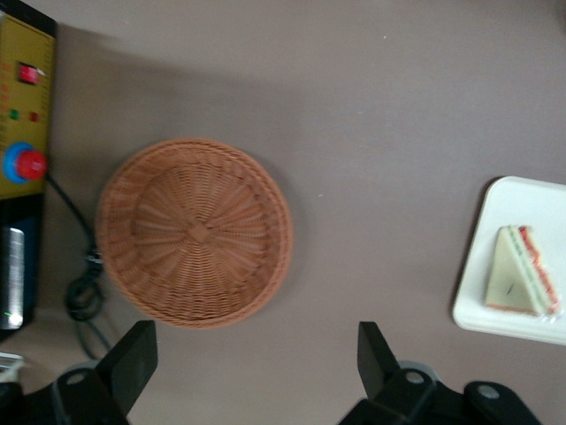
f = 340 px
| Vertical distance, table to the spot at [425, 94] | 0.0cm |
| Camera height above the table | 55.2cm |
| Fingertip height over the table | 40.2cm |
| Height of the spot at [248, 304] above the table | 5.6cm |
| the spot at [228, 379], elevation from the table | 0.0cm |
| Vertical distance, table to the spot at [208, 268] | 1.6cm |
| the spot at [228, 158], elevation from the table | 5.8cm |
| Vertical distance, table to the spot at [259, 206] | 2.0cm |
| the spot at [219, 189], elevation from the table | 1.7cm |
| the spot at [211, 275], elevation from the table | 1.5cm |
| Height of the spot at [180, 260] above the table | 1.7cm |
